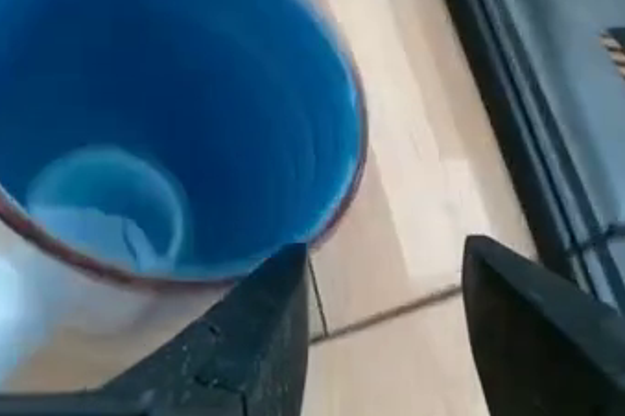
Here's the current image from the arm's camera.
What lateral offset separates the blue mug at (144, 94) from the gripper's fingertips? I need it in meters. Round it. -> left: 0.06 meters
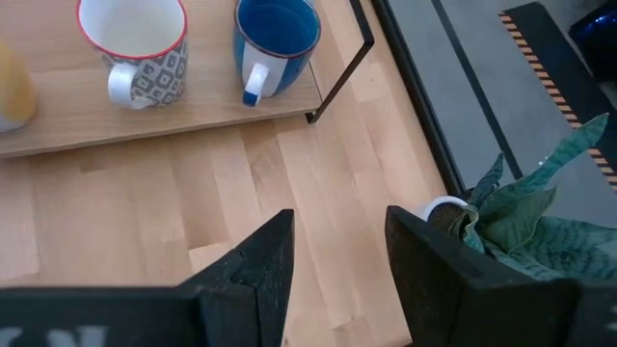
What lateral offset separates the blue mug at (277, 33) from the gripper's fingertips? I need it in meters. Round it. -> left: 0.05 meters
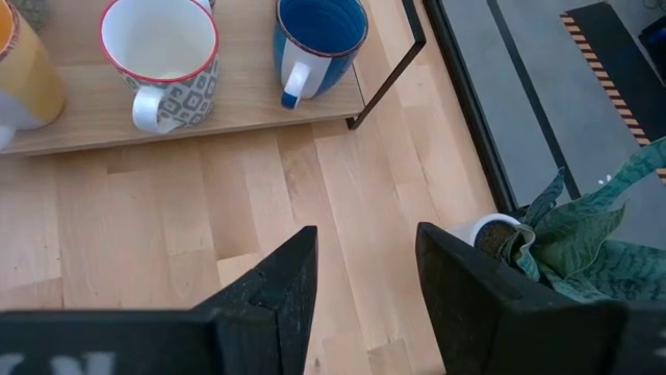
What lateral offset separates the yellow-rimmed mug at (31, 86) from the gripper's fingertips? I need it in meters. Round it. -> left: 0.25 meters
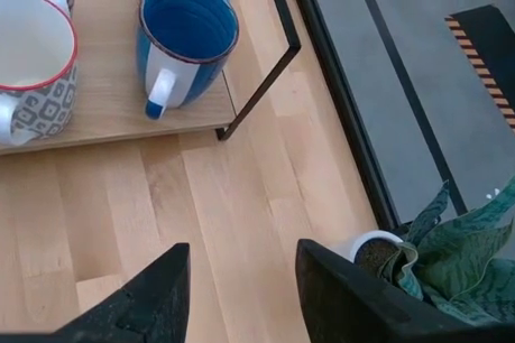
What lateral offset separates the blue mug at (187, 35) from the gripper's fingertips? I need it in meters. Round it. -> left: 0.03 meters
